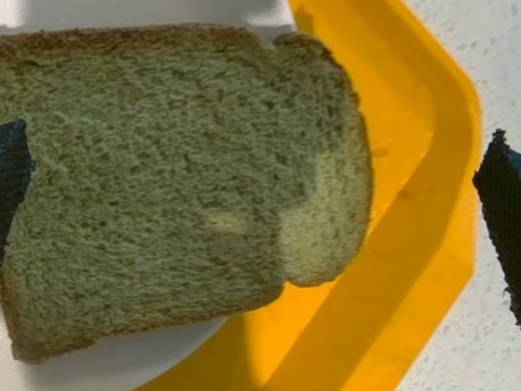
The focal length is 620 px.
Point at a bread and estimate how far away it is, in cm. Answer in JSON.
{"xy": [195, 206], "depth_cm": 20.9}
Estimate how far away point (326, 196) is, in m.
0.221
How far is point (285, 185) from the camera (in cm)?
21.6
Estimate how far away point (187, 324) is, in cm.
23.5
